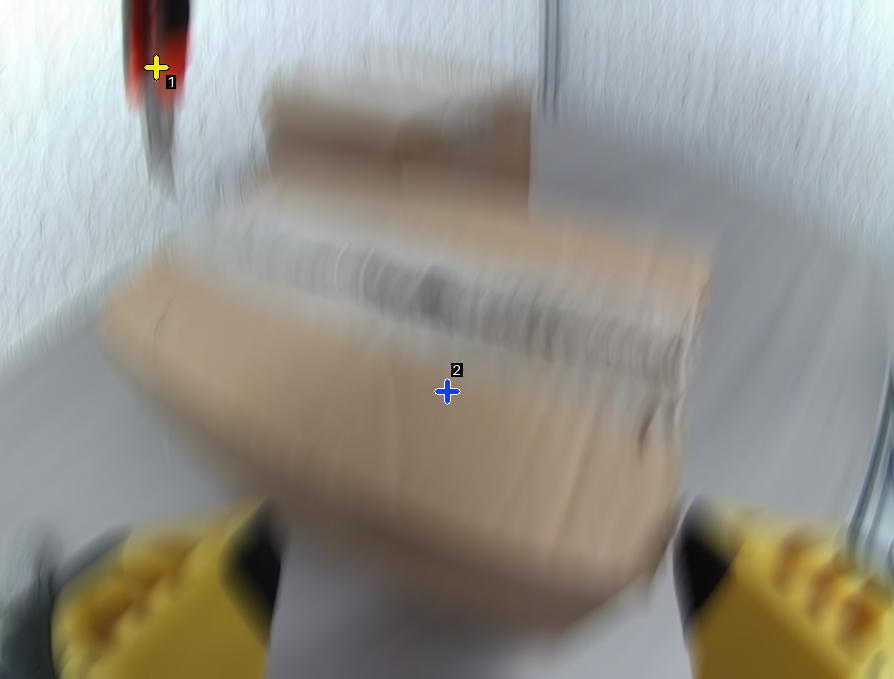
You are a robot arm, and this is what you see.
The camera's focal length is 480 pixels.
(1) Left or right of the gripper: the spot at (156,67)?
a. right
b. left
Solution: b
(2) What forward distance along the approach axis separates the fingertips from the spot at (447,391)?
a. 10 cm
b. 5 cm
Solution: b
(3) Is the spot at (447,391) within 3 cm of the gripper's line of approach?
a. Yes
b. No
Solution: a
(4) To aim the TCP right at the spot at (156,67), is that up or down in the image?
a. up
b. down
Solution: a
